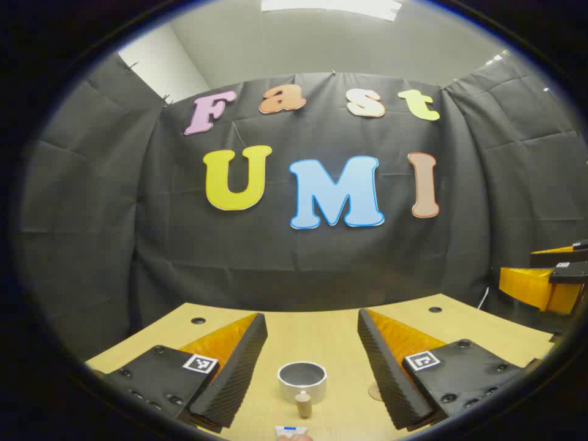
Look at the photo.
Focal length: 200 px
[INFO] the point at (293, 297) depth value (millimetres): 725
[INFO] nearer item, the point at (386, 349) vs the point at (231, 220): point at (386, 349)
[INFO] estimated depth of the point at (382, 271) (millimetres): 704
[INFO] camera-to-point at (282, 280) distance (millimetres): 732
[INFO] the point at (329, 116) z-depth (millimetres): 743
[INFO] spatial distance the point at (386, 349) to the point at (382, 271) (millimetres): 720
